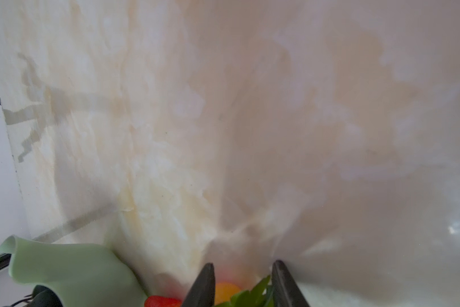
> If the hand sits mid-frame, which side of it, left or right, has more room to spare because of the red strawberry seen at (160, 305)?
right
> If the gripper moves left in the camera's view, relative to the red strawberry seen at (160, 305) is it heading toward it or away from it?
toward it
